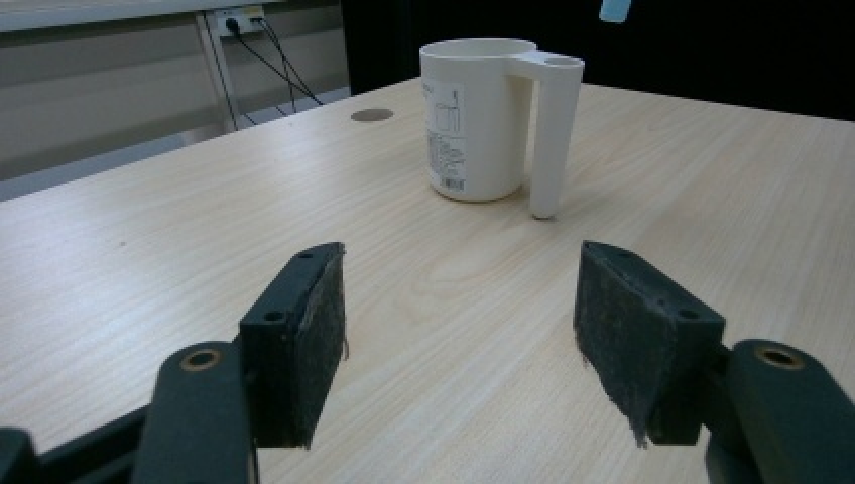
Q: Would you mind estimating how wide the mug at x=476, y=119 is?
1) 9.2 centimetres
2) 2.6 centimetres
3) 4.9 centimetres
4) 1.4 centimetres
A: 1
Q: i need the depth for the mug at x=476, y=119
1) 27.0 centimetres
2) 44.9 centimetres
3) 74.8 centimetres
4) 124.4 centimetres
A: 1
